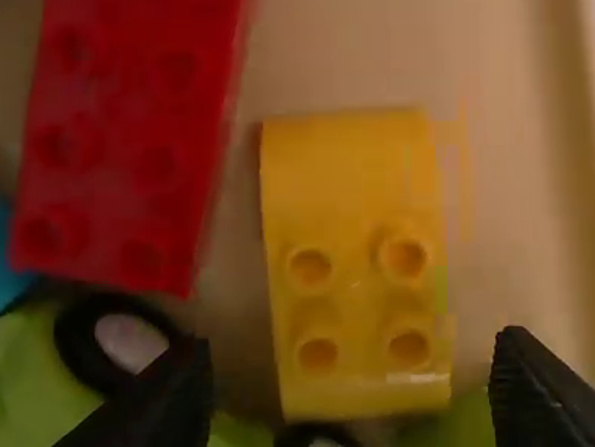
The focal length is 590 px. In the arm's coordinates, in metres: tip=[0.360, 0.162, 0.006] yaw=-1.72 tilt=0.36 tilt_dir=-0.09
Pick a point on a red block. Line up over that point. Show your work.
Red block: pixel (127, 92)
Spot straight below the gripper: (355, 333)
Gap right in the picture: about -0.039 m
Gap up in the picture: about 0.044 m
Picture right, in the arm's axes = (cos(yaw), sin(yaw)) = (cos(-1.72), sin(-1.72)) = (-0.149, -0.989)
Picture up, in the arm's axes = (-sin(yaw), cos(yaw)) = (0.989, -0.149)
Move = gap right * picture right + gap up * picture up = -0.039 * (-0.149, -0.989) + 0.044 * (0.989, -0.149) = (0.049, 0.032) m
Target = tip + move = (0.360, 0.162) + (0.049, 0.032) = (0.409, 0.194) m
Length of the move = sqrt(0.049^2 + 0.032^2) = 0.059 m
Lined up before the move (within 0.02 m)? 0.059 >= 0.02, so no
